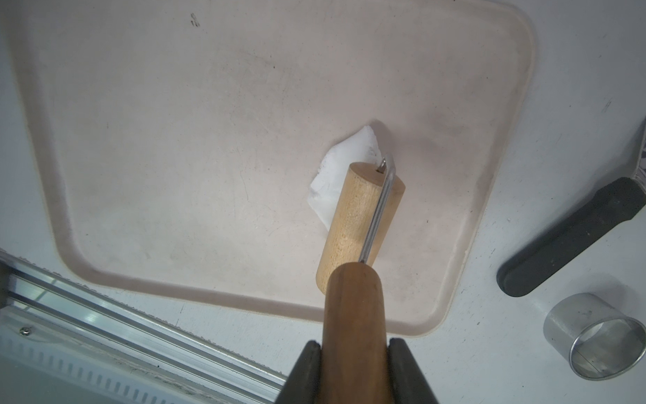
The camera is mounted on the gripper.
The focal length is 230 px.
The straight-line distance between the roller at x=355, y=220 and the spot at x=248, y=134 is 120 mm.
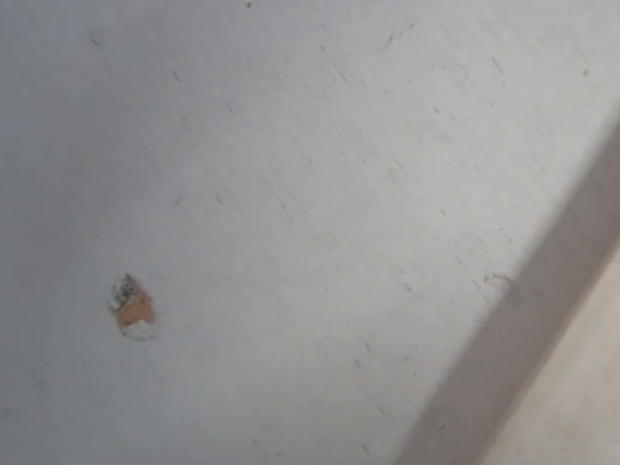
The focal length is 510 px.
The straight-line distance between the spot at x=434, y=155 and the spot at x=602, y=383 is 52 mm.
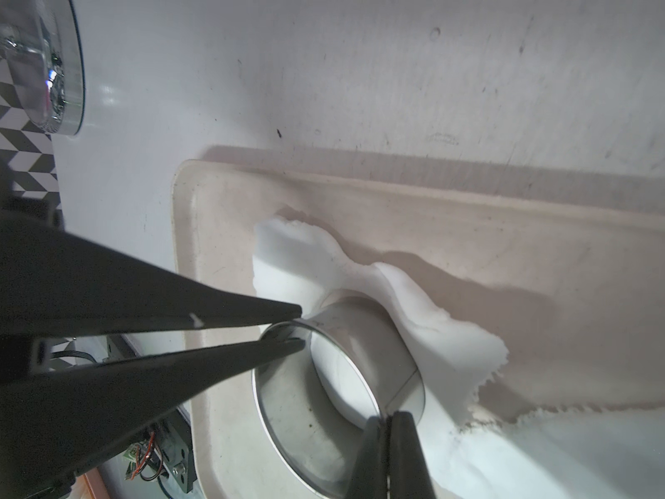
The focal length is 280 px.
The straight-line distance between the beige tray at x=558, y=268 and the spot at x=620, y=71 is 51 mm.
